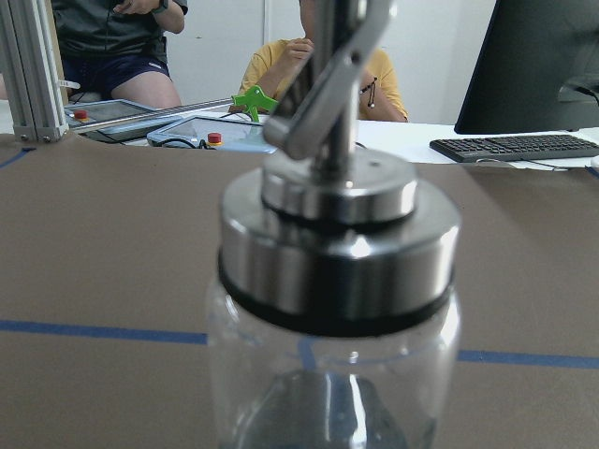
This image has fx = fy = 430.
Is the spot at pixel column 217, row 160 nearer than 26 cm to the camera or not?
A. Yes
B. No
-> B.
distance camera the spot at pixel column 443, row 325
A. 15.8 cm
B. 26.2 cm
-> A.
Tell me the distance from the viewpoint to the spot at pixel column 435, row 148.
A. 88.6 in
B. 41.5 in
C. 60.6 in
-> B.
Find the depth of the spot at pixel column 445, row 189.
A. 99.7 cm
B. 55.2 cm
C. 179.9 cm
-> B.
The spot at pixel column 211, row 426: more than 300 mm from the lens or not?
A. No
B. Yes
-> A.
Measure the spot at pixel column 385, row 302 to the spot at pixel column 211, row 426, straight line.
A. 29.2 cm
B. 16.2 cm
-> B.
